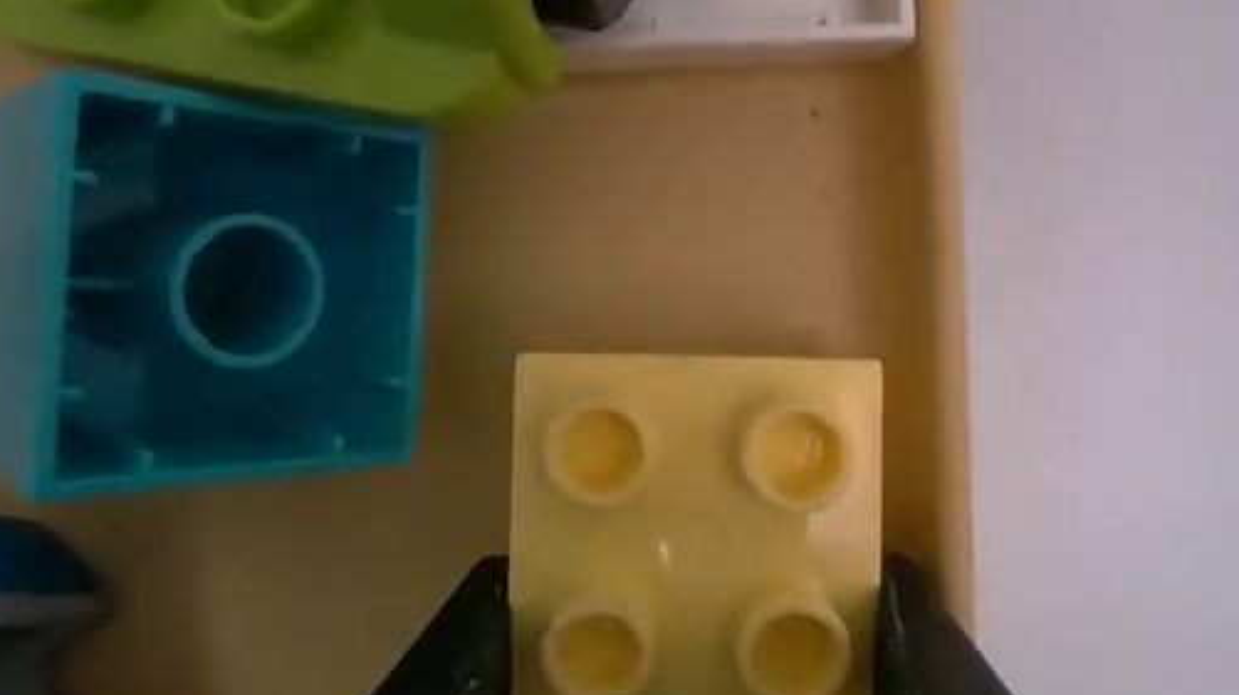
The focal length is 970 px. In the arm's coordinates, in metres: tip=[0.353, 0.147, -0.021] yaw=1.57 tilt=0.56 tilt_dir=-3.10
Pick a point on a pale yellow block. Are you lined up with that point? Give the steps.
Pale yellow block: at (693, 495)
Where the gripper would land: (674, 614)
Gap right in the image: about 0.002 m
Gap up in the image: about 0.014 m
Image right, in the arm's axes = (cos(yaw), sin(yaw)) = (cos(1.57), sin(1.57)) = (0.001, 1.000)
Image up, in the arm's axes = (-sin(yaw), cos(yaw)) = (-1.000, 0.001)
Move = gap right * image right + gap up * image up = 0.002 * (0.001, 1.000) + 0.014 * (-1.000, 0.001) = (-0.014, 0.002) m
Target = tip + move = (0.353, 0.147) + (-0.014, 0.002) = (0.339, 0.149) m
Distance to move = sqrt((-0.014)^2 + 0.002^2) = 0.014 m
Lined up (within 0.02 m)? 0.014 < 0.02, so yes
